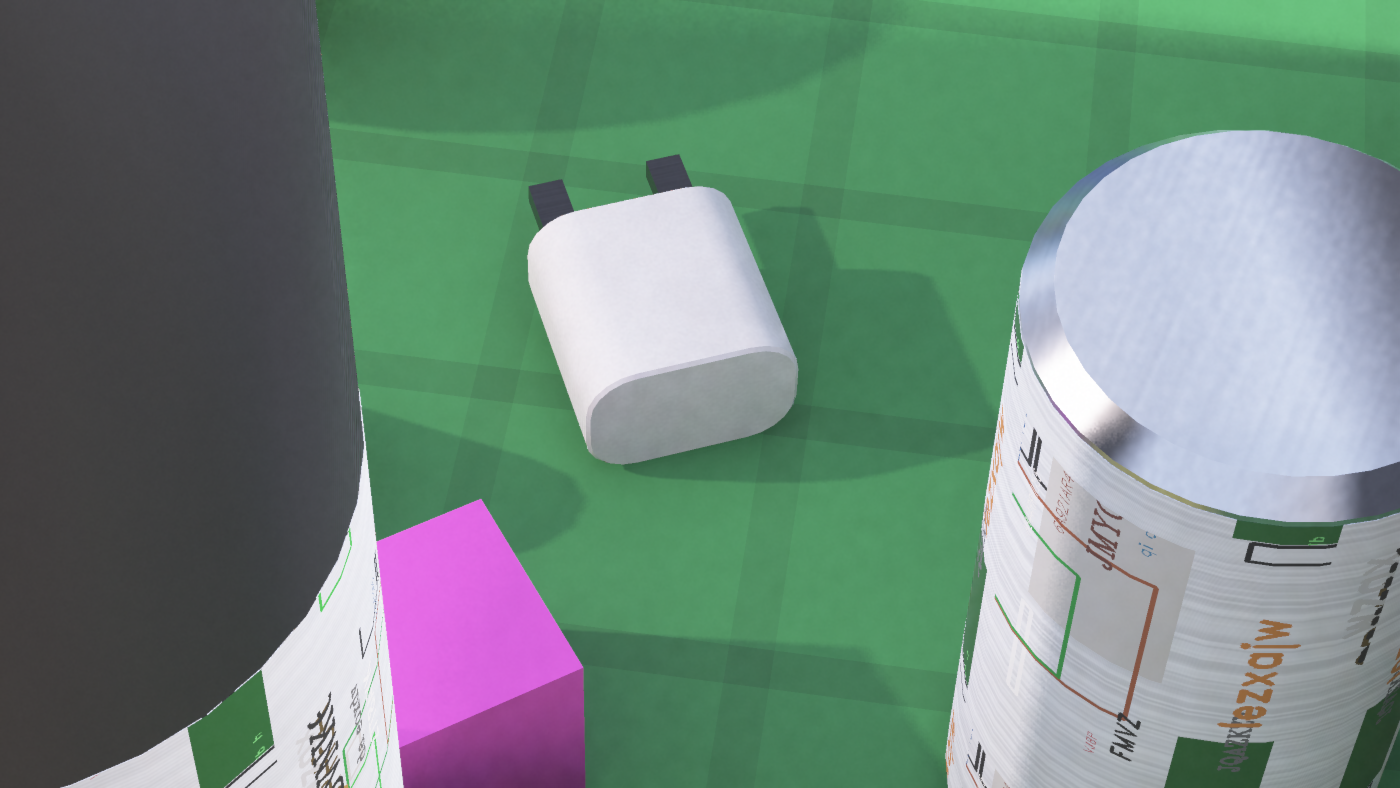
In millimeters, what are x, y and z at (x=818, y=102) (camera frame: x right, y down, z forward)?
(23, -56, 576)

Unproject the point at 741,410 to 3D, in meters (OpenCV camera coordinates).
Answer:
(0.007, 0.003, 0.519)

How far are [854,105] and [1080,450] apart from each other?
20.5cm

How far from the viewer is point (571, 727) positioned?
1.526 feet

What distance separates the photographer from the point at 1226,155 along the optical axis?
403 millimetres

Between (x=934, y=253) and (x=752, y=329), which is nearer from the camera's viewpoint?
(x=752, y=329)

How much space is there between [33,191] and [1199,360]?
181mm

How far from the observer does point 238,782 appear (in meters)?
0.321

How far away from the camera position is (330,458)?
30.8cm

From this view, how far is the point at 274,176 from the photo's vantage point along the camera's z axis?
0.269 metres

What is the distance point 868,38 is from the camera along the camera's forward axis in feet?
1.926

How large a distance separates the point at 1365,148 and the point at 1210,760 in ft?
0.631

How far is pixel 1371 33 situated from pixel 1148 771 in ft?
0.724

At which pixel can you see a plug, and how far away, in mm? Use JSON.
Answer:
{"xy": [658, 318], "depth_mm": 510}

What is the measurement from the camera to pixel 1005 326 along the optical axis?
0.543 metres

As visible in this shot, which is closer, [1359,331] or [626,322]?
[1359,331]

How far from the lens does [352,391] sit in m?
0.316

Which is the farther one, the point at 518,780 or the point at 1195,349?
the point at 518,780
